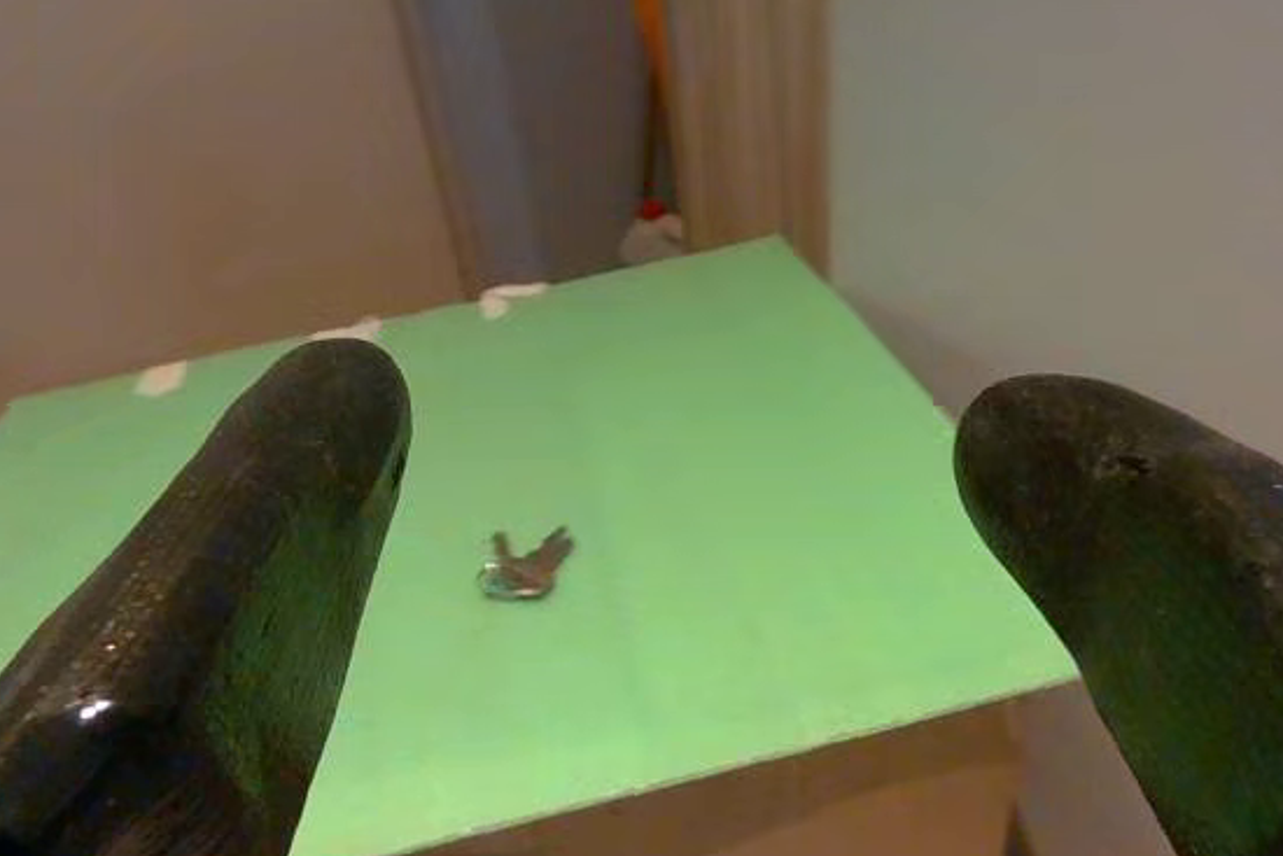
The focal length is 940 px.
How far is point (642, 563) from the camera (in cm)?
42.1
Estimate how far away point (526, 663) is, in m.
0.38
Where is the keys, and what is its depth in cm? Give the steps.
Pixel: (519, 567)
Edges: (478, 569), (564, 562)
Apparent size = √((564 − 478)² + (569 − 562)²) = 86 px
True size ≈ 4.0 cm
Distance = focal length × true size ÷ apparent size = 940 × 4.0 ÷ 86 = 43.7 cm
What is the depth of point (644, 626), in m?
0.39
